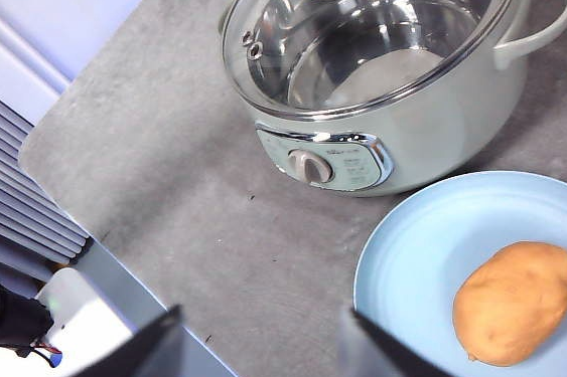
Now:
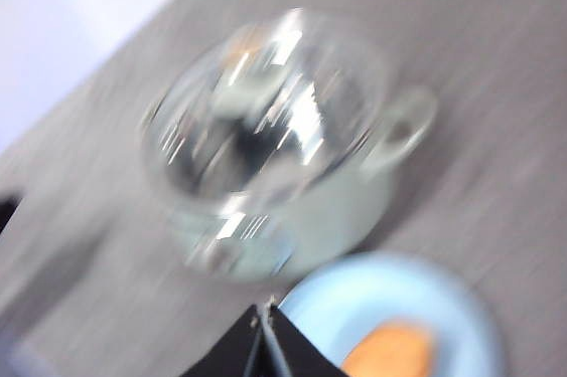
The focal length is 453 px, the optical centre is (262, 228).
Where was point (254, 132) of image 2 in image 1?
[347, 23]
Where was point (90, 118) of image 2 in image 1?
[165, 24]
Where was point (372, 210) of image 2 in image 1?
[497, 112]
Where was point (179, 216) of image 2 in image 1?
[266, 128]
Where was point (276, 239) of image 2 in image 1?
[378, 151]
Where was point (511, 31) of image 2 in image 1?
out of view
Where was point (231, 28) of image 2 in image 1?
out of view
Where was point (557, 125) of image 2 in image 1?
out of view
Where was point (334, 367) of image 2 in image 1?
on the gripper
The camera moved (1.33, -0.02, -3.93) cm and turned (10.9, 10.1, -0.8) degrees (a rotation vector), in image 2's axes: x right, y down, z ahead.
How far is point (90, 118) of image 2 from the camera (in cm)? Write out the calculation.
Match in image 1: (165, 24)
Lens distortion: small
With the camera's turn undone = (165, 24) rotated by (-10.9, -10.1, 0.8) degrees = (89, 111)
Shift in y = 111 - 118 = -7 px, too small to triangulate
Depth by eye ≈ 77.6 cm
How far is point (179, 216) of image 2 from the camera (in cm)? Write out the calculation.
Match in image 1: (266, 128)
Lens distortion: small
With the camera's turn undone = (266, 128) rotated by (-10.9, -10.1, 0.8) degrees = (187, 215)
Shift in x = 187 - 179 = 8 px, too small to triangulate
Depth by eye ≈ 41.9 cm
